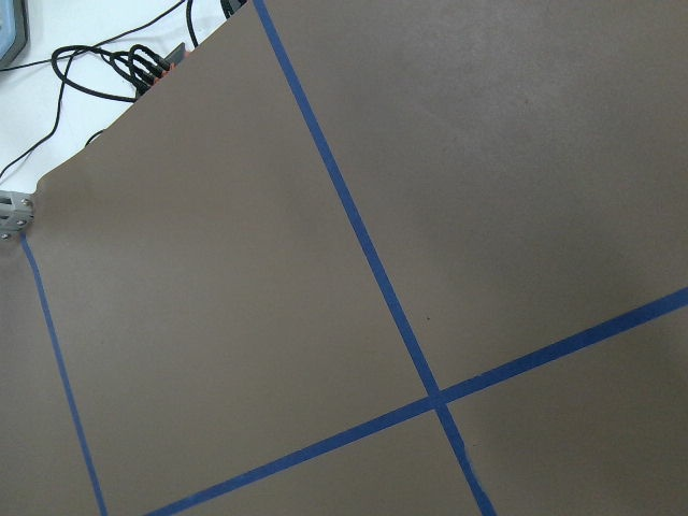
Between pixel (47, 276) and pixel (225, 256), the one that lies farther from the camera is pixel (47, 276).
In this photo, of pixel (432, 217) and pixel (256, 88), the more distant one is pixel (256, 88).
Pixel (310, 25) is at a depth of 17.4 inches.
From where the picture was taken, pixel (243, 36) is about 18.7 inches away.
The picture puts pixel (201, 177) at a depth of 19.2 inches.
